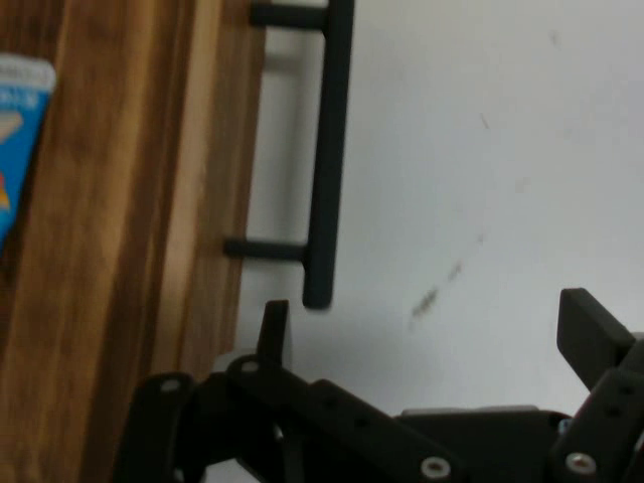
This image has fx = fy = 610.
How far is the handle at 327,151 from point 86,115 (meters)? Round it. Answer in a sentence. Measured in 3D, the distance from the handle at 327,151 to point 86,115 is 0.11 meters.
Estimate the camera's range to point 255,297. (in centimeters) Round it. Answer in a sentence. Point 255,297 is at a depth of 35 centimeters.
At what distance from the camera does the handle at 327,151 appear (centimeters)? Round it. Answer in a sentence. The handle at 327,151 appears at a camera distance of 30 centimeters.
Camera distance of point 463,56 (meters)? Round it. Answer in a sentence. Seen from the camera, point 463,56 lies at a depth of 0.38 meters.
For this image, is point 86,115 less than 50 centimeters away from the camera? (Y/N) Y
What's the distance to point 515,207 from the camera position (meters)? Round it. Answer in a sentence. The camera is separated from point 515,207 by 0.36 meters.
